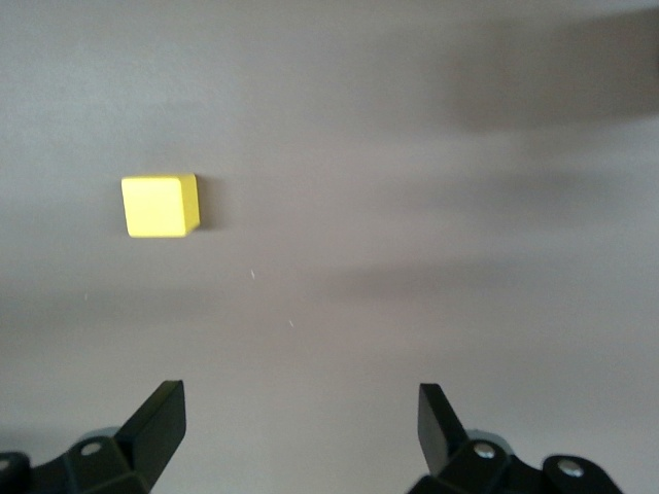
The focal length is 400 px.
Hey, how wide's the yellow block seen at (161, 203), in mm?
Best guess: 62 millimeters.
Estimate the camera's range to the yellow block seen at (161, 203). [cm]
That's 33.7 centimeters.
